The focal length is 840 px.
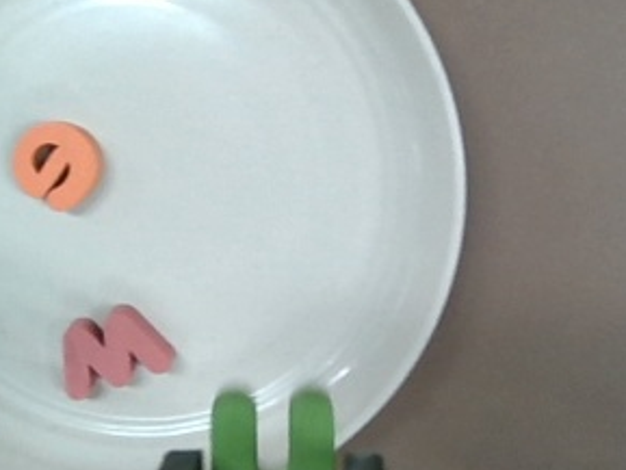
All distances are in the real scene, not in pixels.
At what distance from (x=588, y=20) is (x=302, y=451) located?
0.171 meters

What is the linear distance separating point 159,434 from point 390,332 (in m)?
0.082

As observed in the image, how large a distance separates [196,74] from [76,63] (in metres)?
0.036

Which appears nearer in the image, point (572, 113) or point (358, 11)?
point (358, 11)

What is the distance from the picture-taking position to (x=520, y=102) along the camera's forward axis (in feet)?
0.861

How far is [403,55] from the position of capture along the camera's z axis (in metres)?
0.240

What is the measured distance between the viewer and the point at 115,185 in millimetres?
260

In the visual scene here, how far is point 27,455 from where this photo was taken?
0.881ft

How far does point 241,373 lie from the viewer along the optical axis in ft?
0.890

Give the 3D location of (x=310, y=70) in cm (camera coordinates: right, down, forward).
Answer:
(-0.1, -5.0, 25.0)

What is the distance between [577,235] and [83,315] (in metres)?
0.160

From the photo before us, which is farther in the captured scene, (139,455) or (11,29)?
(139,455)

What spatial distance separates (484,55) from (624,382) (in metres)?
0.119

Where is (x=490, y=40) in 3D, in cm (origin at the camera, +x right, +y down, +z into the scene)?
(5.6, -6.1, 25.9)

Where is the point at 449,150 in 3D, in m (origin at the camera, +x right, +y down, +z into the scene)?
(0.040, -0.025, 0.243)

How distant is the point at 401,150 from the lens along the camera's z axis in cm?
25.0

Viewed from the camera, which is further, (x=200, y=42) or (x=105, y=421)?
(x=105, y=421)

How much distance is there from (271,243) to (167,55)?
0.215ft

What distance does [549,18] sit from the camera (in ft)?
0.845

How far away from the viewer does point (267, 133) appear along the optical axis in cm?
25.6

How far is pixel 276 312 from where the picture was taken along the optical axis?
267 mm
